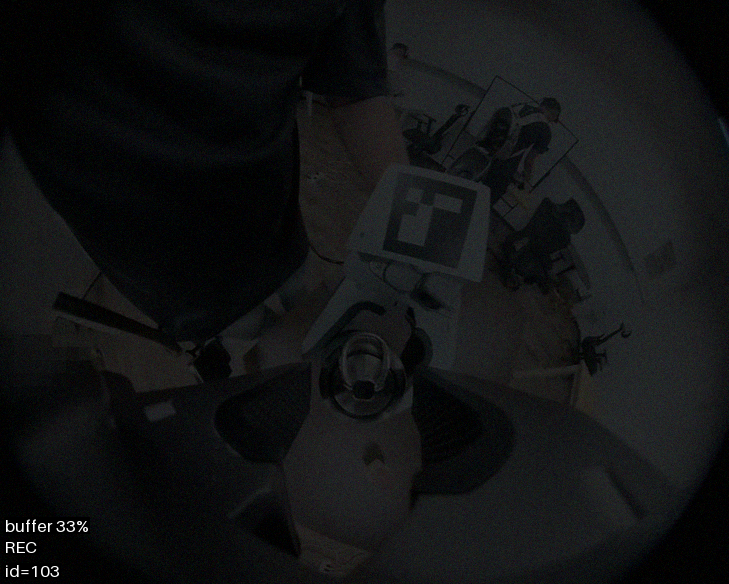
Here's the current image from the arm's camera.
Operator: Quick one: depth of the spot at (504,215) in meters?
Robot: 2.29 meters.
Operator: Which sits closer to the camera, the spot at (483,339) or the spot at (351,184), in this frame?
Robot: The spot at (483,339).
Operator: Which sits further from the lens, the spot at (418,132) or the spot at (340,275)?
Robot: The spot at (418,132).
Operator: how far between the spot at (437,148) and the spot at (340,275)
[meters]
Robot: 2.91 meters.
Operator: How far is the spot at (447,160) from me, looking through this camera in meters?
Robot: 2.35 meters.
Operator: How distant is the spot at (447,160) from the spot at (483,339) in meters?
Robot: 3.09 meters.
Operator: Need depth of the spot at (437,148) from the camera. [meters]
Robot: 2.13 meters.
